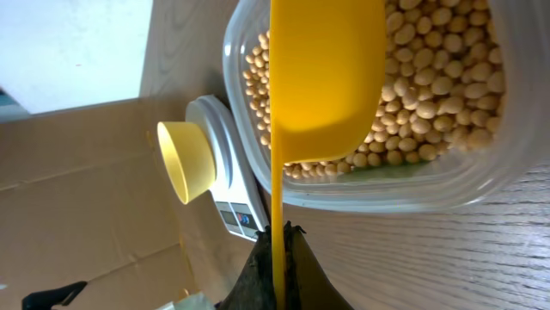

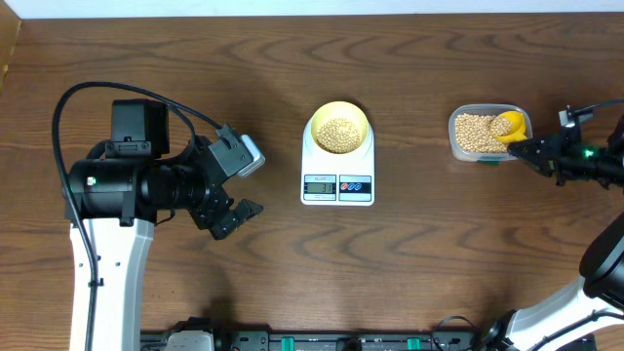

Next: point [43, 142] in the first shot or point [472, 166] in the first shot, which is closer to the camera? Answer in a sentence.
Of point [43, 142] in the first shot and point [472, 166] in the first shot, the shallower in depth is point [472, 166] in the first shot.
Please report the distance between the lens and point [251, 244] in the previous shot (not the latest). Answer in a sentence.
Seen from the camera, point [251, 244] in the previous shot (not the latest) lies at a depth of 457 mm.
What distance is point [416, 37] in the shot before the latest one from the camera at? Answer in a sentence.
Point [416, 37] in the shot before the latest one appears at a camera distance of 106 mm.
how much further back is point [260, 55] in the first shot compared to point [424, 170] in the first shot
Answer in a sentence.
The camera's distance to point [260, 55] in the first shot is greater than its distance to point [424, 170] in the first shot by 65 mm.
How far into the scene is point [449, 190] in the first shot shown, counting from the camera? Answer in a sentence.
The camera's distance to point [449, 190] in the first shot shown comes out to 83 mm.
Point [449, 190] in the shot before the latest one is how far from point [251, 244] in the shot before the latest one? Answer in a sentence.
The distance from point [251, 244] in the shot before the latest one to point [449, 190] in the shot before the latest one is 408 mm.
